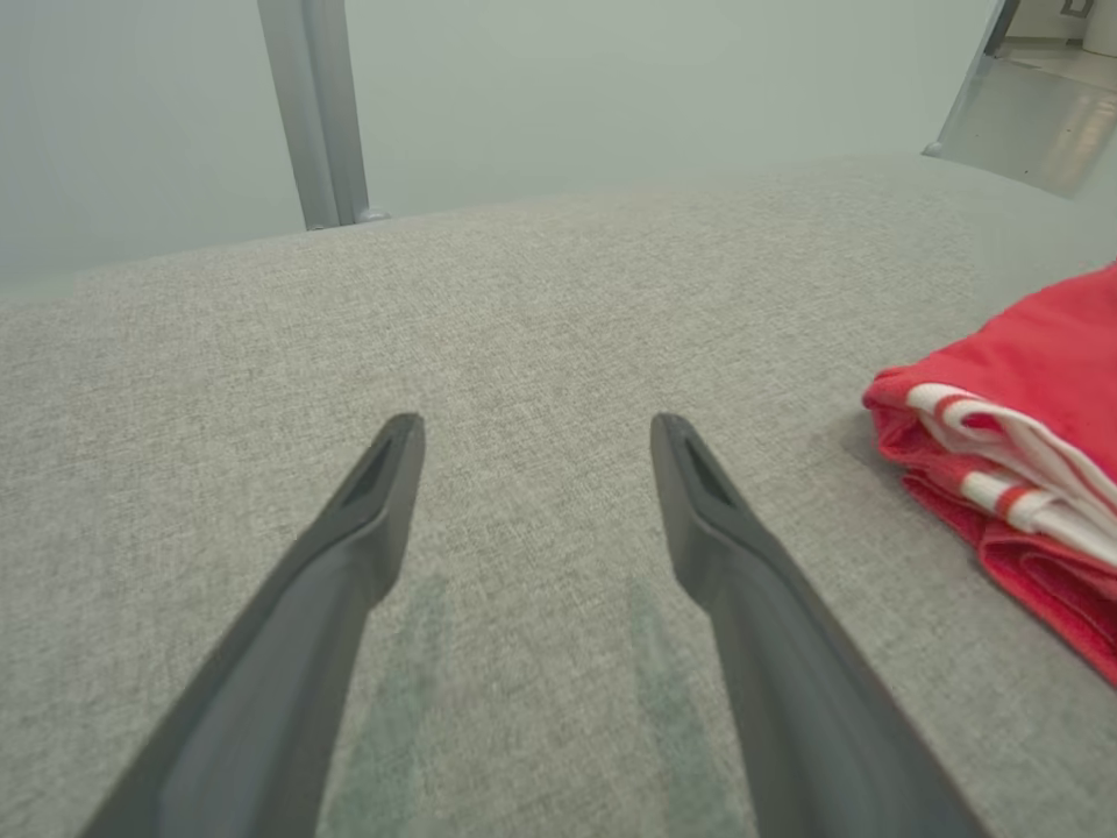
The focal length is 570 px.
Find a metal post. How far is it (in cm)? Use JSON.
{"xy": [318, 118], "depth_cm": 49.7}
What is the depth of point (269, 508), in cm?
13.7
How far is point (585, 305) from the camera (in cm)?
21.4
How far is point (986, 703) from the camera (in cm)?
11.3
